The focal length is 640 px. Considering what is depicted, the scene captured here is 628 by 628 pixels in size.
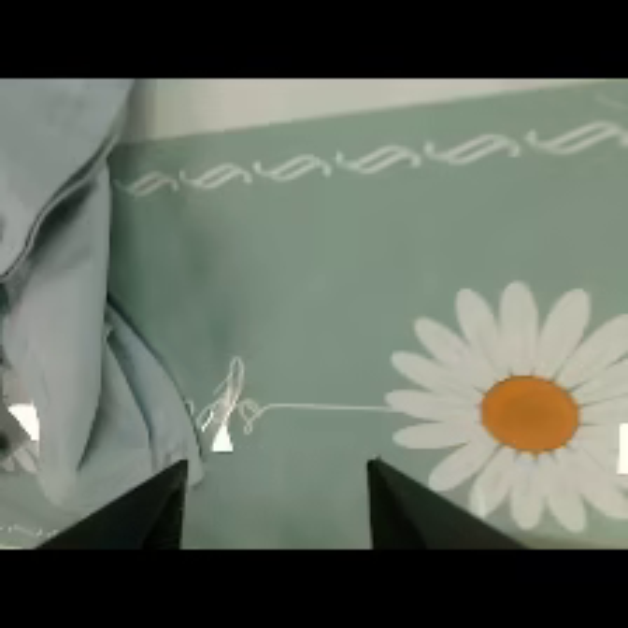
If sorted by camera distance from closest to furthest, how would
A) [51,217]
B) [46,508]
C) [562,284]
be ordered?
[562,284] < [51,217] < [46,508]

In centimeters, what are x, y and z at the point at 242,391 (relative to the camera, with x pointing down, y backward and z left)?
(2.1, -32.4, 1.5)

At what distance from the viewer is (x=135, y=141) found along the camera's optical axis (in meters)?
0.282

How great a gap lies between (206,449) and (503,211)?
197mm

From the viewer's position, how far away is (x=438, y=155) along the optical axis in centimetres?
24.2

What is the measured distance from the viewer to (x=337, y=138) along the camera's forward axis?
25.2 centimetres

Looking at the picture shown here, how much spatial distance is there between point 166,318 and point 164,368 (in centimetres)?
3.0

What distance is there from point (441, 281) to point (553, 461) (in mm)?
96

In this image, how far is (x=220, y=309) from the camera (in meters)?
0.306

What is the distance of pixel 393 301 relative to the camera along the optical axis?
0.898 ft

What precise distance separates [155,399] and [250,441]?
0.056 meters

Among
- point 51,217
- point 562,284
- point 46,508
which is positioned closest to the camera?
point 562,284

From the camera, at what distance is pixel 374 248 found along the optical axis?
266mm

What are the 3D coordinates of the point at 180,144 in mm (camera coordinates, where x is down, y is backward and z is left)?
(-88, -275, 39)

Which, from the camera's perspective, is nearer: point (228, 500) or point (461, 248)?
point (461, 248)

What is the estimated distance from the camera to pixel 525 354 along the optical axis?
0.265m

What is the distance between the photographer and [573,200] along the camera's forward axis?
234mm

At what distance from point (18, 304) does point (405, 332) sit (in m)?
0.207

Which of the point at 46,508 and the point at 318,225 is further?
the point at 46,508

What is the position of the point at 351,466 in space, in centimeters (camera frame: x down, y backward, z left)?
(5.8, -32.2, -4.0)

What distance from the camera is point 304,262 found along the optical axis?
280 millimetres

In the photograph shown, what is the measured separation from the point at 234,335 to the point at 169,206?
6.7cm

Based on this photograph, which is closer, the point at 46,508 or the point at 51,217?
the point at 51,217
